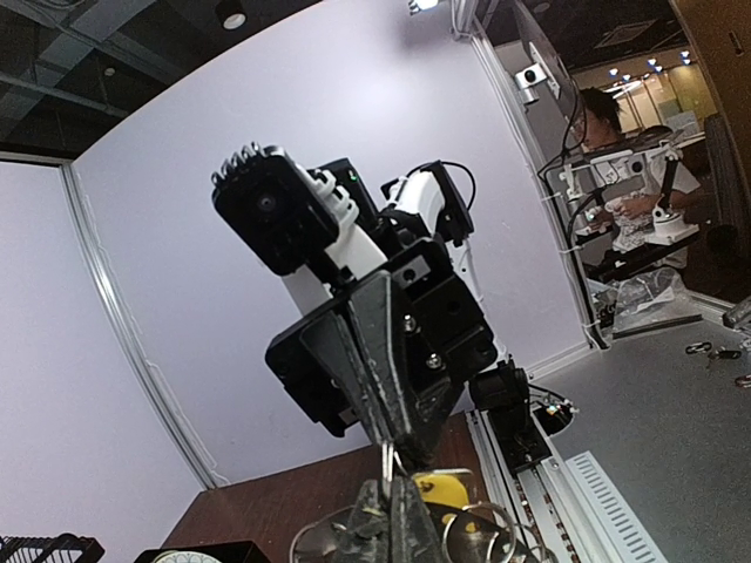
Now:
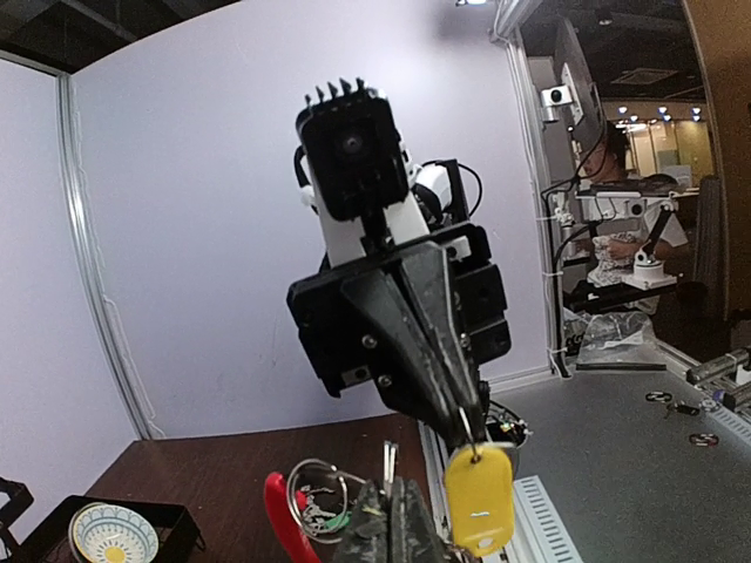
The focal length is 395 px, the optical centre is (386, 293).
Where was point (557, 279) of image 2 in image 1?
[575, 254]
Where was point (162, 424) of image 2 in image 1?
[224, 471]
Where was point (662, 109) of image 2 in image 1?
[652, 61]
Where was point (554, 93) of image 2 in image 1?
[527, 73]
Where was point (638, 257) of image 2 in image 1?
[656, 214]
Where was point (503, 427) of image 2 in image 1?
[550, 410]
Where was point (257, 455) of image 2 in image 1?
[318, 483]
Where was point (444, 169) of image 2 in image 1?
[430, 174]
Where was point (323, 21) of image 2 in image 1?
[293, 61]
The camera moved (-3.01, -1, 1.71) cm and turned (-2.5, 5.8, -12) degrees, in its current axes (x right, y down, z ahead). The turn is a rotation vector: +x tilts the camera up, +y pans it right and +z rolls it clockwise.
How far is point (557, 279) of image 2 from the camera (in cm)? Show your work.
In image 1: (575, 254)
Lens distortion: too large to triangulate
Depth ≈ 75.7 cm
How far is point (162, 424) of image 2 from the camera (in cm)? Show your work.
In image 1: (224, 471)
Lens distortion: too large to triangulate
Depth ≈ 86.1 cm
